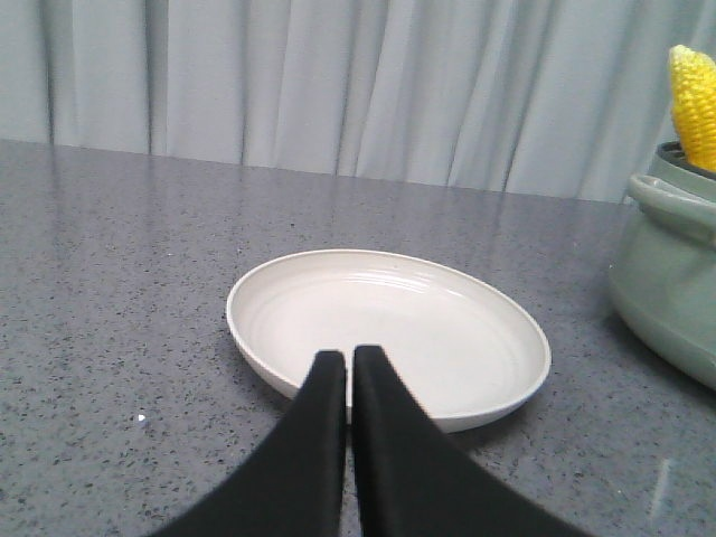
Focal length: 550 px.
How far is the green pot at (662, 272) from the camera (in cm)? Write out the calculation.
True size ≈ 15.1 cm
Edge pixels: (662, 145), (662, 357)
Size in pixels = 357 - 145 = 212 px
Distance = focal length · true size / size in pixels = 550 · 15.1 / 212 = 39.2 cm
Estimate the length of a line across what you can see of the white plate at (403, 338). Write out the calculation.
True size ≈ 19.1 cm
Edge pixels: (227, 300), (547, 370)
Size in pixels = √((547 - 227)² + (370 - 300)²) = 328 px
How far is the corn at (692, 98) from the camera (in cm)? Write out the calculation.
True size ≈ 7.3 cm
Edge pixels: (692, 50), (692, 163)
Size in pixels = 163 - 50 = 113 px
Distance = focal length · true size / size in pixels = 550 · 7.3 / 113 = 35.5 cm
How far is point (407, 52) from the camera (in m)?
0.708
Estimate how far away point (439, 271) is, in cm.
42.8
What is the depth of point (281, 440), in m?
0.081
